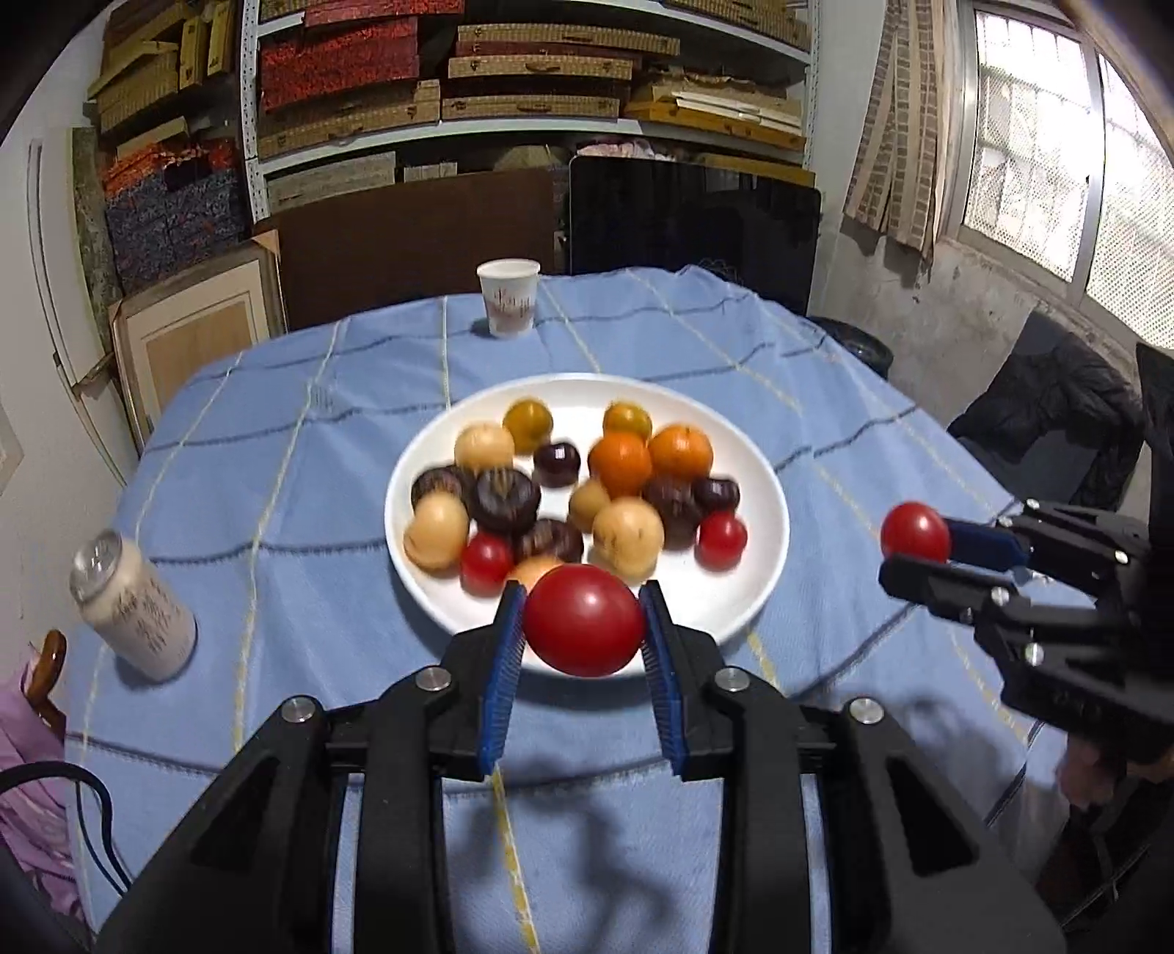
Operator: the red tomato seen at (580,617) how wide
No need to be exact.
Robot: 0.03m, roughly.
Operator: Is the paper cup nearer the camera than the white plate, or is it the reverse?
Robot: That's the white plate.
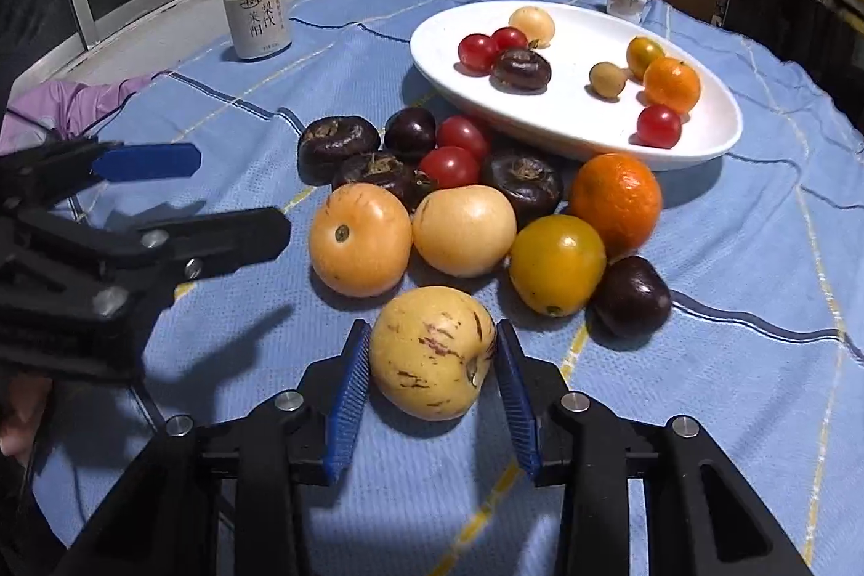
Operator: the speckled yellow fruit seen at (433,336) how wide
No need to be exact.
Robot: 0.04m, roughly.
Operator: Is the orange seen at (614,194) nearer the camera than the white plate, or is it the reverse?
Robot: That's the orange.
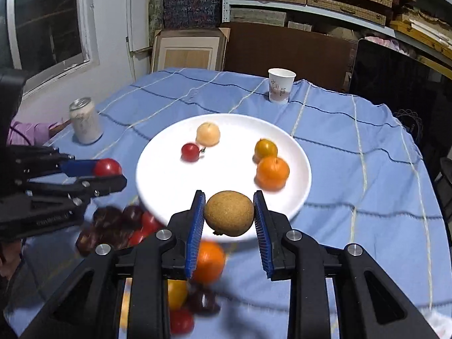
Operator: Is the white plate nearer the camera than the small brown round fruit seen at (229,211), or is it the reverse?
Robot: That's the small brown round fruit.
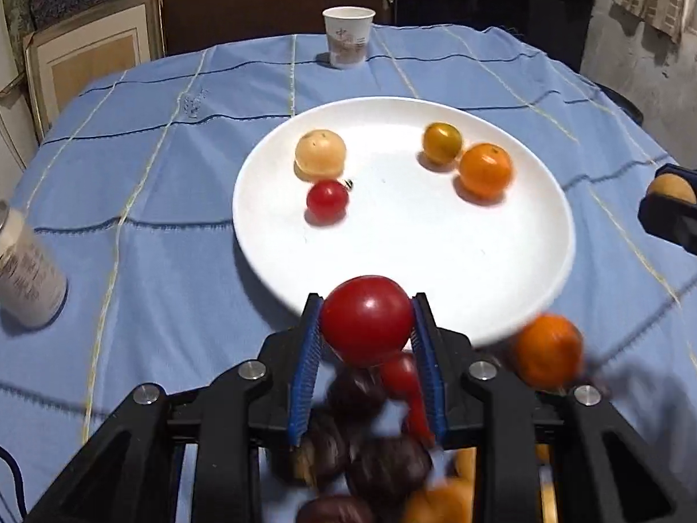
Operator: Is the white oval plate nearer the camera than the paper cup, or is it the reverse?
Robot: That's the white oval plate.
